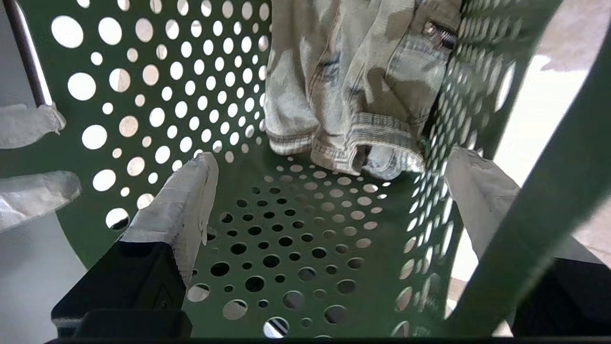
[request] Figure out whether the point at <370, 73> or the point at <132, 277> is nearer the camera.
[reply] The point at <132, 277>
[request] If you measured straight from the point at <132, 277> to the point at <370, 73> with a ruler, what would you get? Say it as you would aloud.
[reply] Two hundred sixty-nine millimetres
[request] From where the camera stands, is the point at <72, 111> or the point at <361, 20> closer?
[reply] The point at <72, 111>
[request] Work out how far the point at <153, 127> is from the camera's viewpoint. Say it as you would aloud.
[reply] Two hundred twenty-six millimetres
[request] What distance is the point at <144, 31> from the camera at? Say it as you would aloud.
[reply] One hundred ninety-seven millimetres
